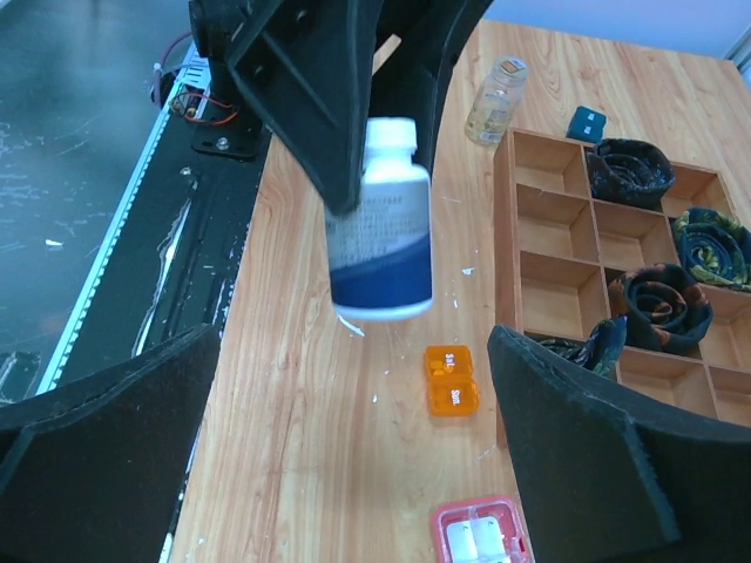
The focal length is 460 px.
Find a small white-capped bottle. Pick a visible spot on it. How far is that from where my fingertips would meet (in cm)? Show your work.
Where the fingertips would meet: pixel (352, 338), depth ~ 14.9 cm
Small white-capped bottle: pixel (379, 245), depth ~ 19.4 cm
Ahead = object depth - fingertip depth = 19.4 - 14.9 = 4.5 cm
Right of the fingertips ~ 1.0 cm
Down from the fingertips ~ -3.3 cm
Total distance = sqrt(ahead**2 + right**2 + down**2) = sqrt(4.5**2 + 1.0**2 + (-3.3)**2) = 5.7 cm
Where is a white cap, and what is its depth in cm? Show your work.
Pixel: (384, 131)
Edges: (390, 147), (392, 117)
Size in the image = sqrt((392 - 390)**2 + (147 - 117)**2) = 30 px
Physical size ~ 1.2 cm
Distance from the camera = focal length * physical size / size in the image = 460 * 1.2 / 30 = 18.4 cm
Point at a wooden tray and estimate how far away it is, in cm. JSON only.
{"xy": [565, 243], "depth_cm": 50.0}
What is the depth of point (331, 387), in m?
0.388
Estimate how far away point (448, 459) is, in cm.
37.1
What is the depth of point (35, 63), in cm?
52.8
